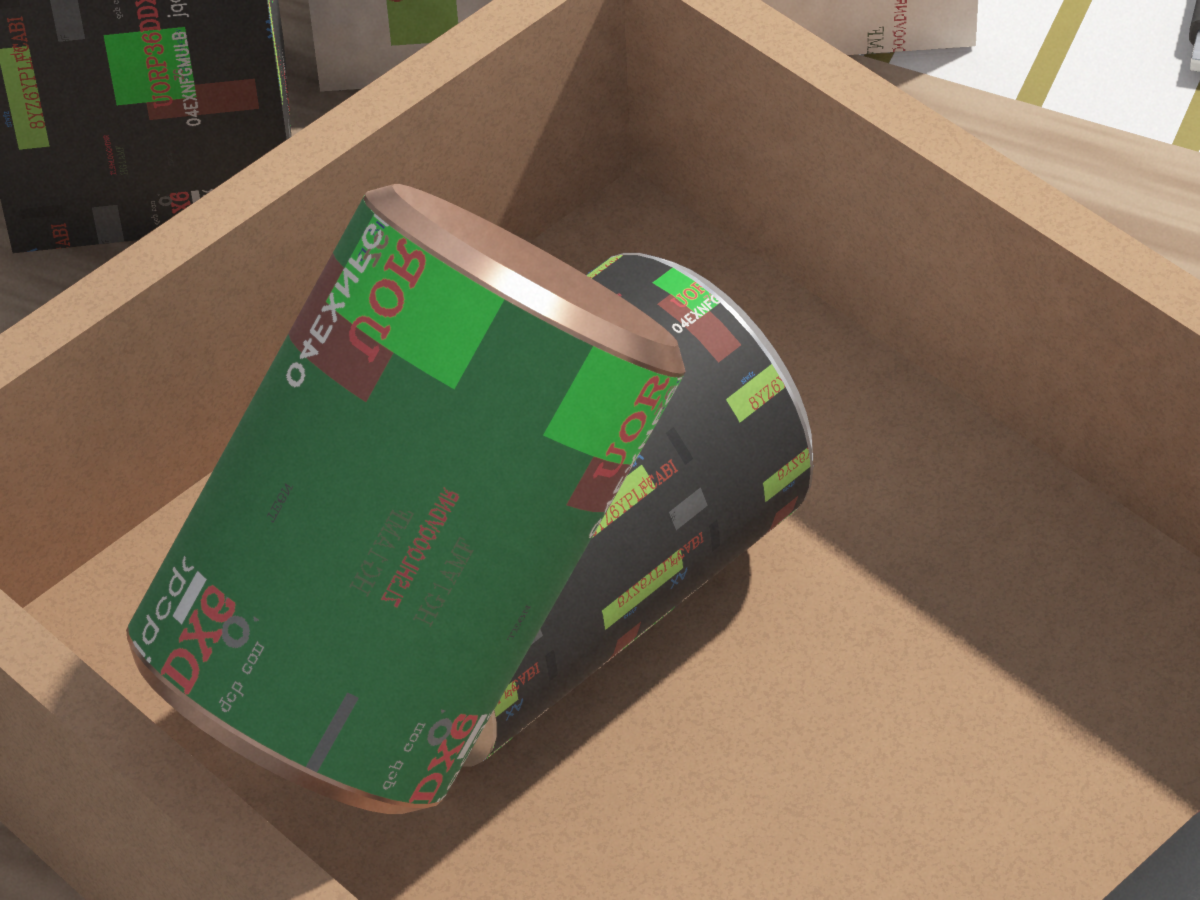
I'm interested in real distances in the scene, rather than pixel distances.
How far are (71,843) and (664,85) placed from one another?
0.255 m

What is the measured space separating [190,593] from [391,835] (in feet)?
0.397

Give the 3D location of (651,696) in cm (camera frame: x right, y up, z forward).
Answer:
(1.2, -5.7, 84.9)

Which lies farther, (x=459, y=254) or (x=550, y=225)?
(x=550, y=225)

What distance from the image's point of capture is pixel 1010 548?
0.874 meters

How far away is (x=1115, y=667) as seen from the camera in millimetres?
849

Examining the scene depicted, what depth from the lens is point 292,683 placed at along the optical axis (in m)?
0.714

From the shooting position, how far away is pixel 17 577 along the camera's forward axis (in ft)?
2.837

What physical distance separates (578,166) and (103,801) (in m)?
0.249

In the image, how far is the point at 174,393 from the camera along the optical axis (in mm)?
871

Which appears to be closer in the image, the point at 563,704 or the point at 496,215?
the point at 563,704

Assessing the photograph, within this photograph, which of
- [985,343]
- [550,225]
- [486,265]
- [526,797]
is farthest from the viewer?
[550,225]

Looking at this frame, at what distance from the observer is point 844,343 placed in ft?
3.017

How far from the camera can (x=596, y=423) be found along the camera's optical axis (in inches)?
28.16

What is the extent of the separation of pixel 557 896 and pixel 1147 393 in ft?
0.591

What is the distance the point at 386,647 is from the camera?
0.714 m

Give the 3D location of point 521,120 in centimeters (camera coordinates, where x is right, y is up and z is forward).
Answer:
(-2.0, 8.2, 91.4)

